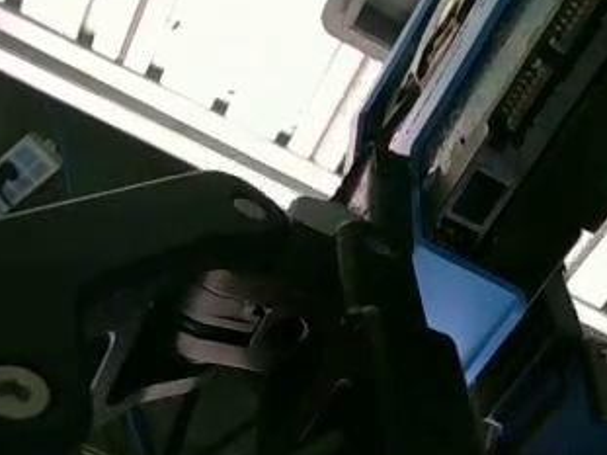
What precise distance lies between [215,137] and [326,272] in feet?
1.204

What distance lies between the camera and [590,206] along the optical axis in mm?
112

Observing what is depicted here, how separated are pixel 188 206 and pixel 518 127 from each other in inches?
1.91

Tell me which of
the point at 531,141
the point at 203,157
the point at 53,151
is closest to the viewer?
the point at 531,141

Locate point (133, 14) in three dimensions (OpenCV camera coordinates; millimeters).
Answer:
(-91, -115, 443)

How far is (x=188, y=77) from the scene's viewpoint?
1.496 ft

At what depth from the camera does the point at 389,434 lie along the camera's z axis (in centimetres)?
7.5

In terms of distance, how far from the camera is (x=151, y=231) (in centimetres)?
9.7

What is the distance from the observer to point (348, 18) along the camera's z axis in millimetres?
405

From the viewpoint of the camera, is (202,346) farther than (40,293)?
Yes

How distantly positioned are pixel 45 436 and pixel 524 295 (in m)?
0.078

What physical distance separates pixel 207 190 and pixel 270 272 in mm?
14

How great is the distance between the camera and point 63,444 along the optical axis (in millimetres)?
65

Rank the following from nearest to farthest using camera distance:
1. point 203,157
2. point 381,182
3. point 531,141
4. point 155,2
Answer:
point 531,141 < point 381,182 < point 155,2 < point 203,157

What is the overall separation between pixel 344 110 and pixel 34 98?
3.345 feet

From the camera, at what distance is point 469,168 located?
11.6 centimetres

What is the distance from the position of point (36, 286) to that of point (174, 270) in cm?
1.9

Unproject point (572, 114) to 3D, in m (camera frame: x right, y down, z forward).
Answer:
(0.038, -0.016, 0.107)

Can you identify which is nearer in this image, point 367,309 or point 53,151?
point 367,309

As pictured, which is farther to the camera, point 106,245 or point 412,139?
point 412,139

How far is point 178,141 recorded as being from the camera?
1.553 ft

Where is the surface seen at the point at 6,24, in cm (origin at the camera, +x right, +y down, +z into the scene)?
(-15.9, -10.9, 45.0)

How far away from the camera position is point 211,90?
0.458 meters
